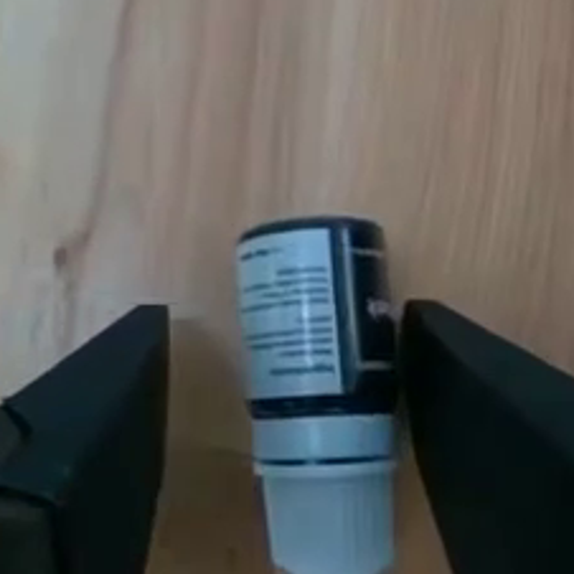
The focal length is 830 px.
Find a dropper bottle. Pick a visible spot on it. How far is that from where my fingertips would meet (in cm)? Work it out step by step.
Where the fingertips would meet: at (292, 345), depth ≈ 11.0 cm
Dropper bottle: at (316, 308), depth ≈ 9.7 cm
Forward = object depth - fingertip depth = 9.7 - 11.0 = -1.3 cm
Right of the fingertips ≈ 0.2 cm
Down from the fingertips ≈ -0.6 cm
Straight-line distance = sqrt(forward^2 + right^2 + down^2) = sqrt((-1.3)^2 + 0.2^2 + (-0.6)^2) = 1.4 cm
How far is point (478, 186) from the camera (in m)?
0.12
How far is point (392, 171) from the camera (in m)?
0.12
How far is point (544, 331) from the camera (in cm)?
11.0
